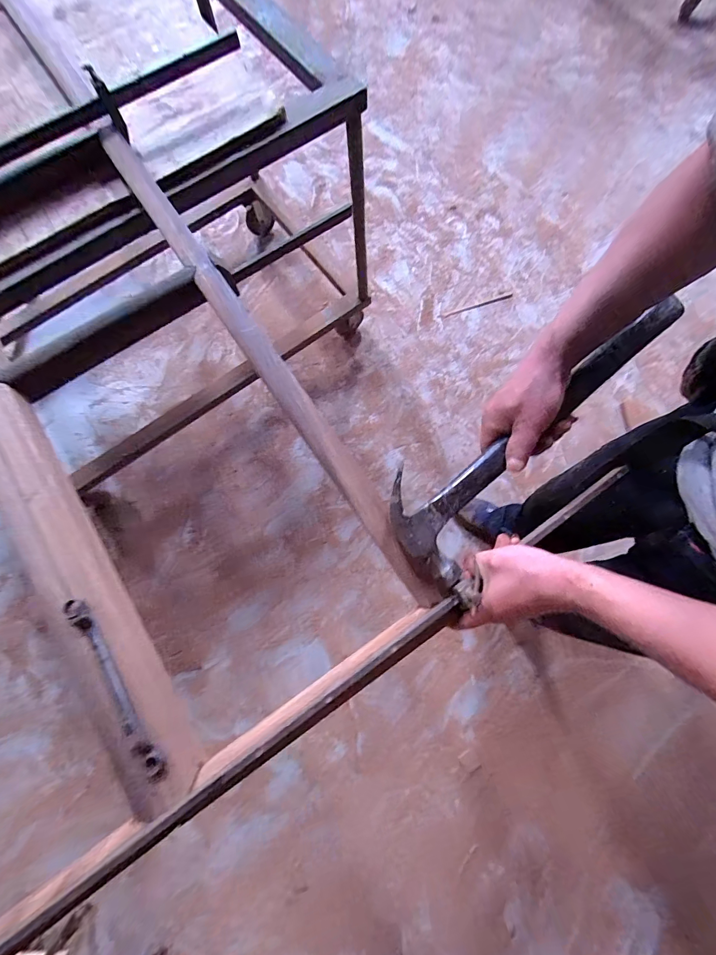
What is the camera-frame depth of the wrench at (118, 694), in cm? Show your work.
Edges: (70, 600), (160, 780)
True span across the line of sight ≈ 20.8 cm
Span in the image = √((160 − 70)² + (780 − 600)²) = 201 px
Focal length ≈ 370 px
Distance from the camera = focal length × true span ÷ span in the image = 370 × 20.8 ÷ 201 = 38.3 cm
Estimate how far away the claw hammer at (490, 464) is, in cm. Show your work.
Edges: (672, 296), (429, 585)
True span across the line of sight ≈ 41.1 cm
Span in the image = √((672 − 429)² + (585 − 296)²) = 378 px
Distance from the camera = focal length × true span ÷ span in the image = 370 × 41.1 ÷ 378 = 40.2 cm
